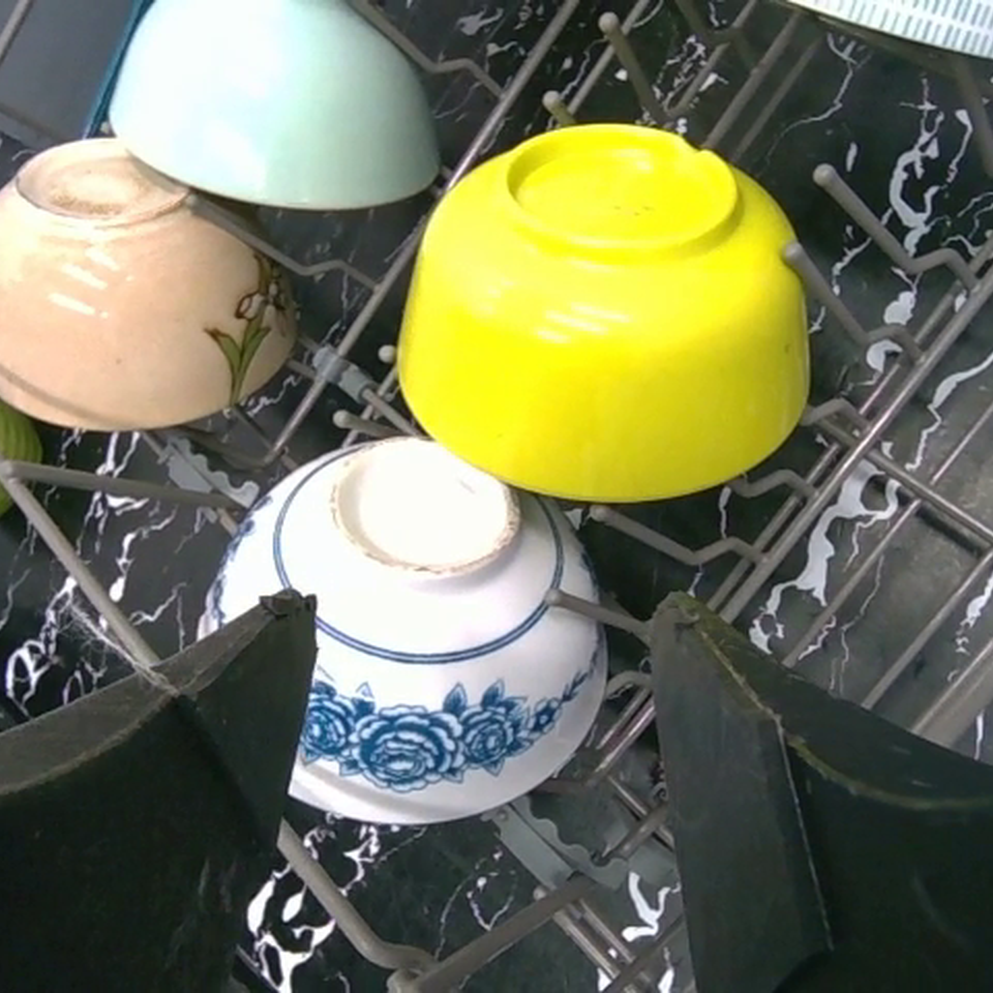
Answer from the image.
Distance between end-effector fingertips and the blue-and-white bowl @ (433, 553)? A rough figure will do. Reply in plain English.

It's 3 inches.

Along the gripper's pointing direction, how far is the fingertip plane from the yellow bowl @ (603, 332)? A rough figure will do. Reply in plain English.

3 inches in the pointing direction.

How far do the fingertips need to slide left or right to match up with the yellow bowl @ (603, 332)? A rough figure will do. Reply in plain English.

It comes to 1 inch right.

